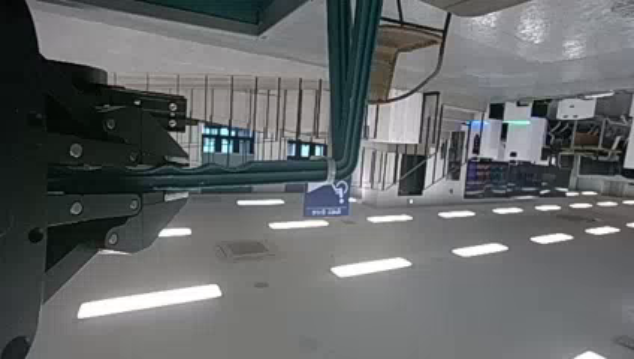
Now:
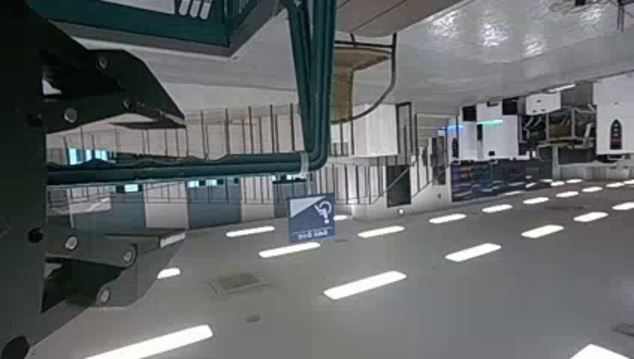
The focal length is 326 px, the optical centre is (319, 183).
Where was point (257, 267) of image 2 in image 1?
[266, 237]
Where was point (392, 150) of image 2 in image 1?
[413, 139]
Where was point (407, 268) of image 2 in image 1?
[413, 257]
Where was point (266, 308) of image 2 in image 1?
[273, 277]
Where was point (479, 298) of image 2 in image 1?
[481, 294]
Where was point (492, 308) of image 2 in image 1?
[494, 305]
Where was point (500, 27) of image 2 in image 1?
[550, 24]
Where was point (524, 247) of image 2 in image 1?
[531, 252]
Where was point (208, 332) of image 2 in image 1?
[217, 292]
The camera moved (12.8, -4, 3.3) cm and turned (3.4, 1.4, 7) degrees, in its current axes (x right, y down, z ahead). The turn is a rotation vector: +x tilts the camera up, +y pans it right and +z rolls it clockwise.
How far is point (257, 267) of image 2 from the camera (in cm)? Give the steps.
In image 1: (266, 237)
Lens distortion: small
Corrected for the turn = (266, 237) rotated by (-3.4, -1.4, -7) degrees = (265, 264)
Disparity in x = 265 - 257 = 8 px, too small to triangulate
Estimated depth: about 507.7 cm
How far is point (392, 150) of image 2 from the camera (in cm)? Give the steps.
In image 1: (413, 139)
Lens distortion: small
Corrected for the turn = (413, 139) rotated by (-3.4, -1.4, -7) degrees = (399, 148)
Disparity in x = 399 - 392 = 7 px, too small to triangulate
Estimated depth: about 562.0 cm
